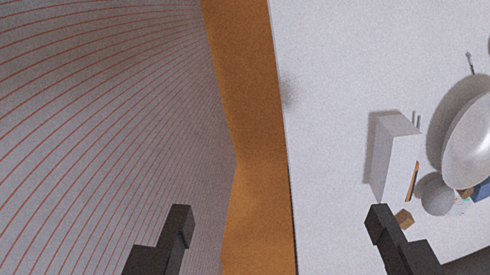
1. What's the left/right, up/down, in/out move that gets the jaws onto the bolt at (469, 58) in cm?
23.7 centimetres to the right, 10.3 centimetres up, 12.1 centimetres forward.
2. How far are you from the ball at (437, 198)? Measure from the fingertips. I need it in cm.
26.7 centimetres.
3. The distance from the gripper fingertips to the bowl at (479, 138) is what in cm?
34.1 centimetres.
